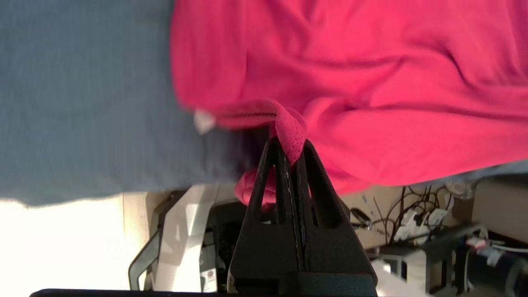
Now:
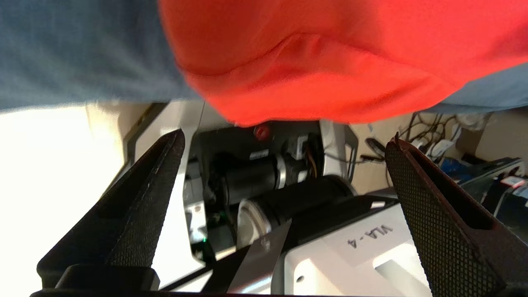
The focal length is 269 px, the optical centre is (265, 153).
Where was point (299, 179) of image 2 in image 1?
hidden
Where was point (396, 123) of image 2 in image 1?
[388, 194]
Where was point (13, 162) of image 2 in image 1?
[58, 234]
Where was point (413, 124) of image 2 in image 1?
[405, 194]
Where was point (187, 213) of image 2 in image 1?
[202, 277]
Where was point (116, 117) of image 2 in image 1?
[145, 194]
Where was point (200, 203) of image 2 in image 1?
[213, 269]
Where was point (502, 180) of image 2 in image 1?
[467, 241]
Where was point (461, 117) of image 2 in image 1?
[450, 187]
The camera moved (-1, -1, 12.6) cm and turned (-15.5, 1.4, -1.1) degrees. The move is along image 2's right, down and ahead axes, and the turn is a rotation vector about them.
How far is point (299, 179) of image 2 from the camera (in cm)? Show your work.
Same point in image 1: hidden, so can't triangulate
Depth ≈ 68.3 cm
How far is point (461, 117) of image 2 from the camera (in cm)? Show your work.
Same point in image 1: (450, 187)
Lens distortion: small
Without the rotation = (450, 187) rotated by (15.5, -1.4, 1.1) degrees = (441, 117)
Shift in x = 441 - 461 = -20 px
Pixels from centre = 441 - 265 = 176 px
Depth = (focal length × move right - pixels from centre × move ahead) / shift = (269 × (-1) - 176 × 12.6) / (-20) = (-269 - 2217.6) / (-20) = -2486.6 / (-20) = 124.3 cm
